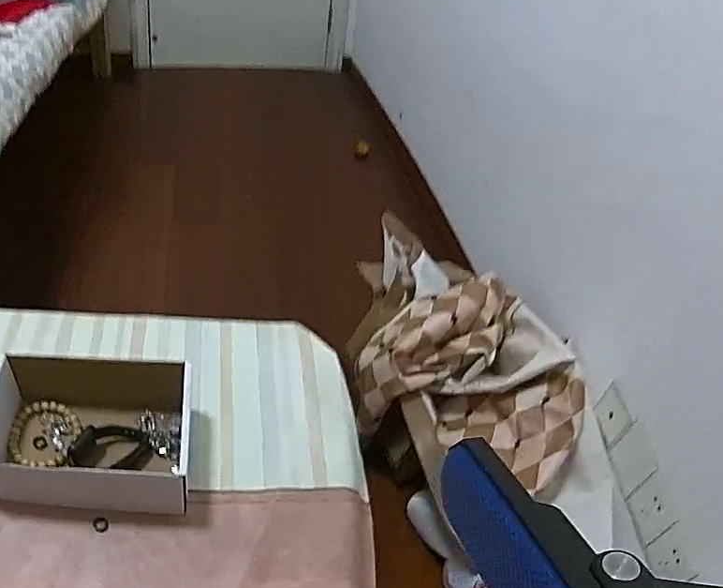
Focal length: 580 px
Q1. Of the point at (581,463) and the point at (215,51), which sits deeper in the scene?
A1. It would be the point at (215,51).

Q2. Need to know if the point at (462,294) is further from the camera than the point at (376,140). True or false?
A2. false

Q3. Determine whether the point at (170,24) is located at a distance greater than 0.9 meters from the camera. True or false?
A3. true

